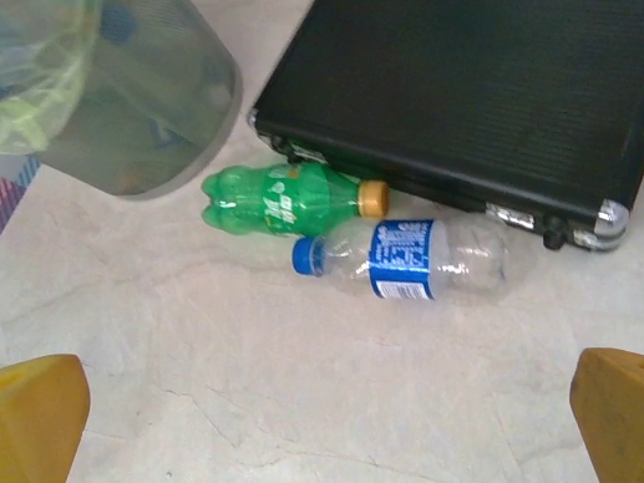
**Can I get the width of the green bottle at (289, 199)?
A) 3 cm
B) 6 cm**
B)

**How much distance separates the camera from the green bottle at (289, 199)?
A) 38 cm
B) 19 cm**
A)

**distance from the black case at (488, 69) to the green bottle at (289, 199)?
A) 18 cm
B) 33 cm
C) 5 cm
D) 9 cm**
A)

**The black case at (488, 69) is how far from the camera?
A) 35 cm
B) 19 cm
C) 10 cm
D) 66 cm**
A)

